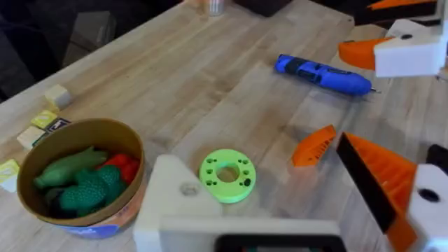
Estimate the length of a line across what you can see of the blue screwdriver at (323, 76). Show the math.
Physical size: about 4.7 cm
Endpoints: (321, 87), (327, 65)
Size in the image = sqrt((327 - 321)^2 + (87 - 65)^2) = 23 px
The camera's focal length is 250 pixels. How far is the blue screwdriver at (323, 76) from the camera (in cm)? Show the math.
Distance from the camera = focal length * physical size / size in the image = 250 * 4.7 / 23 = 51.1 cm
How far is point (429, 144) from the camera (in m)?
0.49
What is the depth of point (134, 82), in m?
0.54
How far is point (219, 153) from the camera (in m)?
0.42
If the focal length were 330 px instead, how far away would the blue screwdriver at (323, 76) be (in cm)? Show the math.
Distance from the camera = focal length * physical size / size in the image = 330 * 4.7 / 23 = 67.4 cm
